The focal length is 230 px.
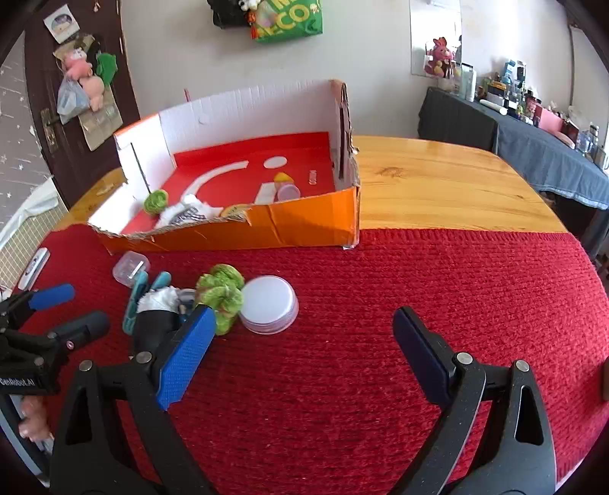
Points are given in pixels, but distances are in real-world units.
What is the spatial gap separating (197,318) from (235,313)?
0.137ft

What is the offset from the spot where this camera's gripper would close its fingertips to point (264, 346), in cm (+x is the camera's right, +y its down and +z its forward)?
(-2.4, 2.7, 0.4)

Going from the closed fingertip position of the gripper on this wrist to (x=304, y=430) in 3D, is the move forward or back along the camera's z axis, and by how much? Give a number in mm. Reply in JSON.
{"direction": "back", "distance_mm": 35}

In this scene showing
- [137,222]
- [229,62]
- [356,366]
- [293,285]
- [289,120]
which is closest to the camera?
[356,366]

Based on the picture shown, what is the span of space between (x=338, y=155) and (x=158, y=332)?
258mm

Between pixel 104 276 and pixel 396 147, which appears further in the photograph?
pixel 396 147

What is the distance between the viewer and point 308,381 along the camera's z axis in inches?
4.50

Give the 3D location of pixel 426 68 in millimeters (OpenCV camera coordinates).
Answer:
(641, -901, 836)

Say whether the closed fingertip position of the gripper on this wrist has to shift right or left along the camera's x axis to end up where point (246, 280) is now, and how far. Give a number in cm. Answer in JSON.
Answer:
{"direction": "left", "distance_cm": 4.2}

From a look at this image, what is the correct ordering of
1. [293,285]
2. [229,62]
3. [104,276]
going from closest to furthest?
[293,285] < [104,276] < [229,62]

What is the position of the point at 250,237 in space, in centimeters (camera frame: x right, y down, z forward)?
(-3.9, -0.4, 17.5)

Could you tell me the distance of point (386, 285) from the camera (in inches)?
6.15

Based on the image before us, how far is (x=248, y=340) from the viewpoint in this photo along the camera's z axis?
136 millimetres

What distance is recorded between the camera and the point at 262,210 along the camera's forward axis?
145mm

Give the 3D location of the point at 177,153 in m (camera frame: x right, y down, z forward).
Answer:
(-0.208, -0.149, 0.333)

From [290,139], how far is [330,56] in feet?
3.247

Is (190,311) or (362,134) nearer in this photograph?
(190,311)

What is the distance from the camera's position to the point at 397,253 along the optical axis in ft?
0.578

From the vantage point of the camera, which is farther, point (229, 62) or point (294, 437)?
point (229, 62)

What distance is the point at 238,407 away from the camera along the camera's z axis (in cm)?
10.4

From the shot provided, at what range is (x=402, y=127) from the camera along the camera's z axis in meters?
1.115

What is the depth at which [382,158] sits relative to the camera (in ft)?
1.039

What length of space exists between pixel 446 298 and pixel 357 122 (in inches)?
49.00

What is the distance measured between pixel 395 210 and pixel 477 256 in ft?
0.315

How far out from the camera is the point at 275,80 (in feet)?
3.404

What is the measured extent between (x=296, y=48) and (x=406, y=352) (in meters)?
1.310

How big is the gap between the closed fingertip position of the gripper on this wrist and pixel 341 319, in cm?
2.9
